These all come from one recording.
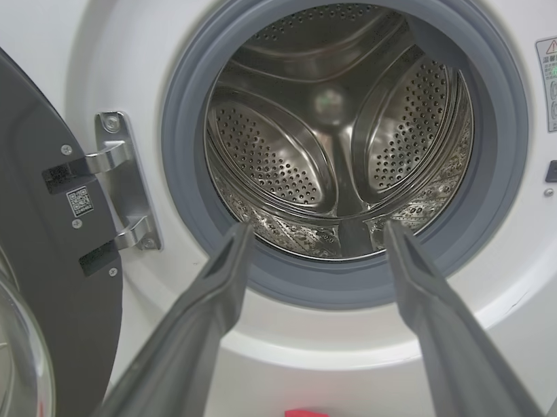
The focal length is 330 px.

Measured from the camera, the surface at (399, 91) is 63 centimeters away.
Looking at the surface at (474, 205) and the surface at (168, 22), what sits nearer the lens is the surface at (168, 22).
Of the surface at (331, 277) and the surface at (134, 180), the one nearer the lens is the surface at (134, 180).
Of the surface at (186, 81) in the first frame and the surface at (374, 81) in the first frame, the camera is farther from the surface at (374, 81) in the first frame.
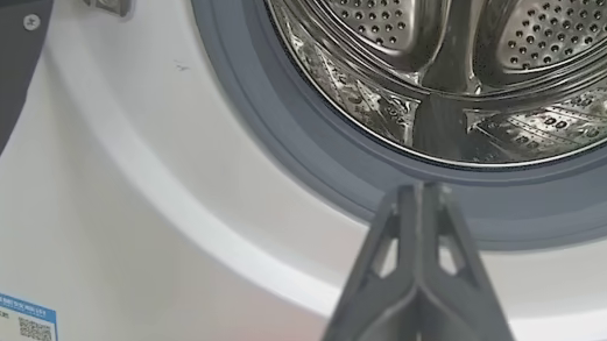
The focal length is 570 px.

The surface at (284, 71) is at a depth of 40 centimeters.
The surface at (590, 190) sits 35 centimeters from the camera.
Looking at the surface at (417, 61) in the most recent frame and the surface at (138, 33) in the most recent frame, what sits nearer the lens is the surface at (138, 33) in the most recent frame.
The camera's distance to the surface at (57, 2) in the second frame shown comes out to 34 centimeters.
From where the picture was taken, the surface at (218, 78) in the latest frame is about 36 centimeters away.
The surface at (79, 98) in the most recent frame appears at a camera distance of 37 centimeters.
